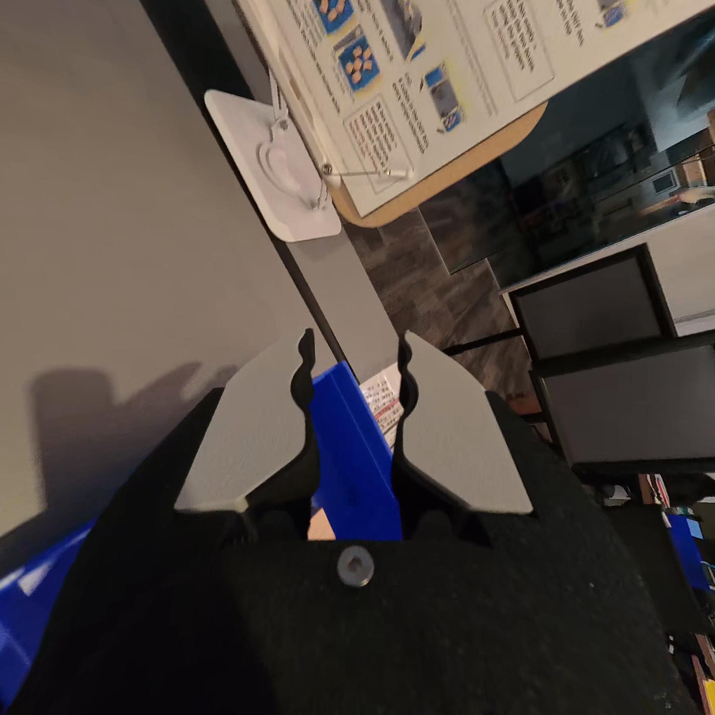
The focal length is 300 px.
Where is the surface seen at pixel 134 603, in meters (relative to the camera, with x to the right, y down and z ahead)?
(-0.035, 0.039, 0.047)

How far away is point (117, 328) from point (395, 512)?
35.8 centimetres

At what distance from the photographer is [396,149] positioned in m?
0.32

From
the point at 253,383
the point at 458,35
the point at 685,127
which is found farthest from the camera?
the point at 685,127

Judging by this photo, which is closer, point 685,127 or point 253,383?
point 253,383

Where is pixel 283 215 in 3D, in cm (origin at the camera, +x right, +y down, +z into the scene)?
(-11.2, -21.5, 45.4)

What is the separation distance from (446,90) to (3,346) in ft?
1.45

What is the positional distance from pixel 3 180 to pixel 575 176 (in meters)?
6.33

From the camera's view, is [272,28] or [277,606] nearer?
[277,606]

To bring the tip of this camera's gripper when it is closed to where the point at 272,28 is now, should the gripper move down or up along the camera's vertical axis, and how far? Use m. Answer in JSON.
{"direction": "up", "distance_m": 0.336}

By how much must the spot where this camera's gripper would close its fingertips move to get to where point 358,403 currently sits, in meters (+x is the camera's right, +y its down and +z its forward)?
(0.002, 0.062, 0.194)

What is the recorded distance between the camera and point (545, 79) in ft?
0.91

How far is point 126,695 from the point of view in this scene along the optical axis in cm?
3.6

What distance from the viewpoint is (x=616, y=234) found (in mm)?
4100

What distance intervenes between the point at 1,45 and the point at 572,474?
1.704 ft

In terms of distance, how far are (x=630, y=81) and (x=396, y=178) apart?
652.2cm

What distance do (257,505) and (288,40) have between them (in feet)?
1.47

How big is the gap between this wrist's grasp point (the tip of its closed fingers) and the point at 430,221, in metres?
2.98

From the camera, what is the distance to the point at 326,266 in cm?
50.0

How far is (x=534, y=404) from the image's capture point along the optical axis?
2.68m

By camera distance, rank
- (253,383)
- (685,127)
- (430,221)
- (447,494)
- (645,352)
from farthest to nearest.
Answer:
(685,127) > (430,221) > (645,352) > (253,383) > (447,494)

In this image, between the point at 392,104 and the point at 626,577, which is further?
the point at 392,104

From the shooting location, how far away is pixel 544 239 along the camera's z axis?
191.55 inches

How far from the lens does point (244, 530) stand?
0.06 m

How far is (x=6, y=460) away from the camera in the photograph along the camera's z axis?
0.698 feet

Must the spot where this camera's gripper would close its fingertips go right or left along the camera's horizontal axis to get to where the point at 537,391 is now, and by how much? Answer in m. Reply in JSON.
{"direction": "right", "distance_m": 0.415}

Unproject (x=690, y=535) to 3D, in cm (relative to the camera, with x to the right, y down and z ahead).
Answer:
(176.4, 94.2, 158.9)
